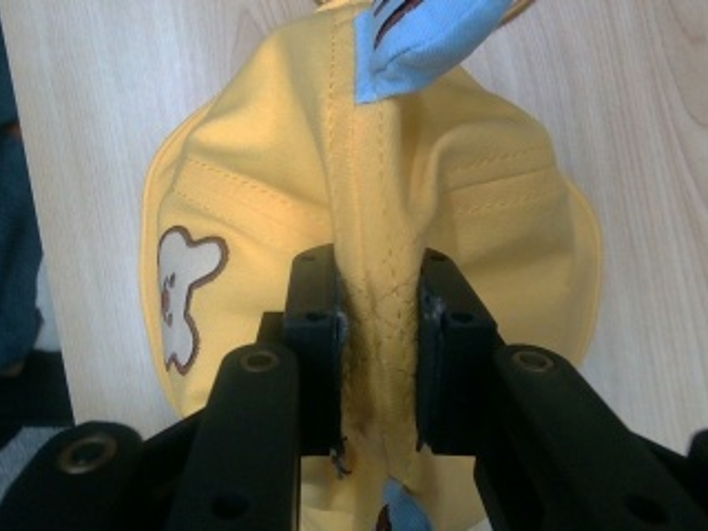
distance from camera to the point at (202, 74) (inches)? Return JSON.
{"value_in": 9.6}
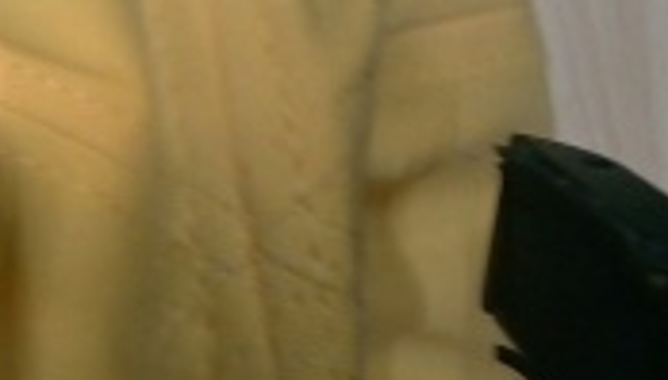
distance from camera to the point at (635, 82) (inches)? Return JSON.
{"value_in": 17.9}
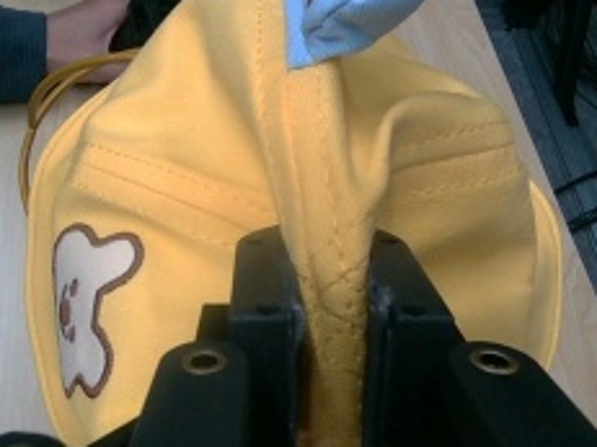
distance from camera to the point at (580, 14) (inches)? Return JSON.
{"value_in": 55.5}
